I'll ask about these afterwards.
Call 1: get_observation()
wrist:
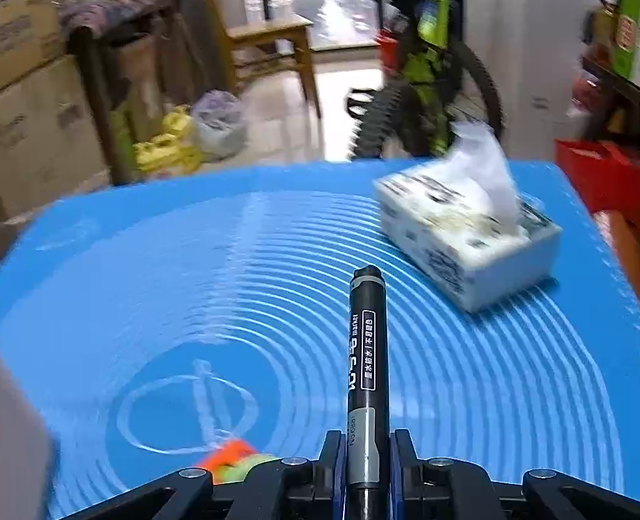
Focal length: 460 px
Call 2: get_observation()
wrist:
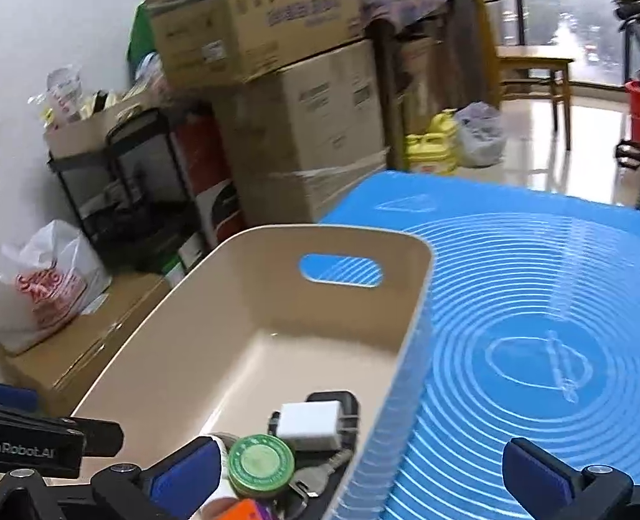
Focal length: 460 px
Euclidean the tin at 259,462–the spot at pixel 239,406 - 11 cm
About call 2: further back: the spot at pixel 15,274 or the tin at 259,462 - the spot at pixel 15,274
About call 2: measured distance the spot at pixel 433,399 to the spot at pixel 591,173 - 175 cm
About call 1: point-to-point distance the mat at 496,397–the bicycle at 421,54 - 80 cm
